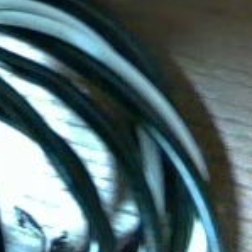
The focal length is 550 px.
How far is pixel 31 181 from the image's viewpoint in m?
0.134

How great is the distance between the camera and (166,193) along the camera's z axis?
0.420 ft

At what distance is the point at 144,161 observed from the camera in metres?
0.124

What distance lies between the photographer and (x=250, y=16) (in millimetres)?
116

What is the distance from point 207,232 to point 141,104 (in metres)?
0.033

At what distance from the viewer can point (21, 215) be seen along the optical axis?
13.4 centimetres

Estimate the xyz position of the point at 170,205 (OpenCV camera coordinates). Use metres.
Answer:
(0.009, 0.017, 0.129)

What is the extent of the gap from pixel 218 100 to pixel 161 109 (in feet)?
0.041

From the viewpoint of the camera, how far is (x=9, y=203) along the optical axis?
0.449ft

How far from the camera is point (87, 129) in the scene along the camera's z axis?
0.128m

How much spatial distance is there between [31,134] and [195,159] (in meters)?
0.036

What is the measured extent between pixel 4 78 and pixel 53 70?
1.2 centimetres

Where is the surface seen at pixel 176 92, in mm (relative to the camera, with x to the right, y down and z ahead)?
(10, -7, 124)

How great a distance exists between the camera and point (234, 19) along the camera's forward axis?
117 mm

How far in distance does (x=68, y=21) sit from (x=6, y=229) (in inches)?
2.28

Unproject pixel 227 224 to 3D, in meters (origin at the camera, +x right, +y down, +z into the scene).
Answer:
(0.021, 0.022, 0.135)

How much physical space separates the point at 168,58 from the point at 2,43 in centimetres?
3.5

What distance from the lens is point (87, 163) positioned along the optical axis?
131 mm
